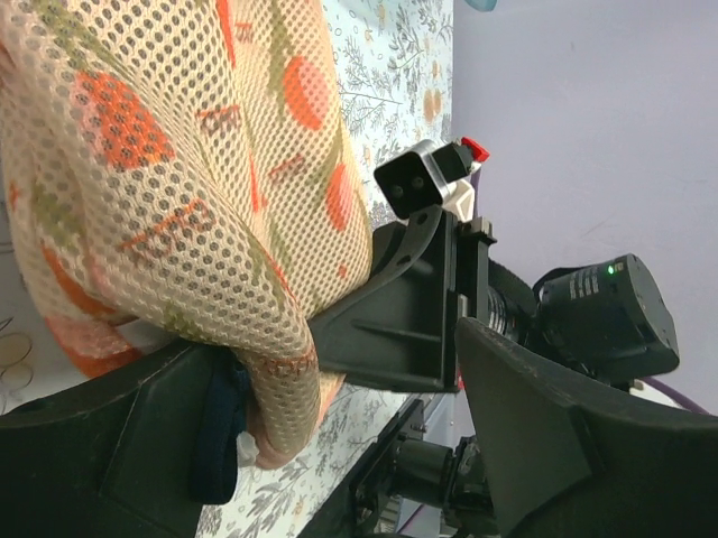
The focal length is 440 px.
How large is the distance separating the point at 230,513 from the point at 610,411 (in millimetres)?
241

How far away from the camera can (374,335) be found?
0.206 metres

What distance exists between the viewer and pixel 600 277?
249 millimetres

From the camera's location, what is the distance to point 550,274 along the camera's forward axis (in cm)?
30.1

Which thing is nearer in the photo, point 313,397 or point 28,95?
point 28,95

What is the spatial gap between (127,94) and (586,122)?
2.077 ft

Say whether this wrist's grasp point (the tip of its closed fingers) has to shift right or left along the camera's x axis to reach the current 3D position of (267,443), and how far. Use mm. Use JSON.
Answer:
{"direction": "left", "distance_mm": 27}

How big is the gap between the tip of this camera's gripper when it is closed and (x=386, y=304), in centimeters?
6.9

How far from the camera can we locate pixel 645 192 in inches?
22.43

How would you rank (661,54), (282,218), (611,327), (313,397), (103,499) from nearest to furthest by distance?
(103,499), (313,397), (282,218), (611,327), (661,54)

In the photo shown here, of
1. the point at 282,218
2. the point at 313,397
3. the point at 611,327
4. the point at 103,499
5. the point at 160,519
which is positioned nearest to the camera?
the point at 103,499

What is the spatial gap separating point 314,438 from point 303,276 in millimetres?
193

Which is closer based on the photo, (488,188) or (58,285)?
(58,285)

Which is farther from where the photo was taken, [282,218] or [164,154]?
[282,218]

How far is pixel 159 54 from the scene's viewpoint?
0.108 m

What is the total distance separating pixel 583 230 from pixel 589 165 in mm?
88

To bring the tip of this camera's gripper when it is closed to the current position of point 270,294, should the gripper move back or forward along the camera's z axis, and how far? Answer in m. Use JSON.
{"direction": "back", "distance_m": 0.035}

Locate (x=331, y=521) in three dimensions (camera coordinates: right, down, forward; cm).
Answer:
(-1.6, 20.8, 36.6)

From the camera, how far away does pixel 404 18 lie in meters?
0.437

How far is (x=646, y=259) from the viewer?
22.95 inches

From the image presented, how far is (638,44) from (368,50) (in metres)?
0.401

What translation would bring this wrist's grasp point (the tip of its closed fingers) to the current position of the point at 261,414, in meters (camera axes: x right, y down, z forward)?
(-0.027, 0.027, -0.008)

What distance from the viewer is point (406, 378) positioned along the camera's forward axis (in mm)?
203

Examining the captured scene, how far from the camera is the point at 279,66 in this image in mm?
162

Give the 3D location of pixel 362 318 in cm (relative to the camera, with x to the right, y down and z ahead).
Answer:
(0.6, 2.1, 20.3)

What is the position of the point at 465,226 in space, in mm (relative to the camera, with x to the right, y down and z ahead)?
(64, -26, 246)

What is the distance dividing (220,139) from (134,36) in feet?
0.108
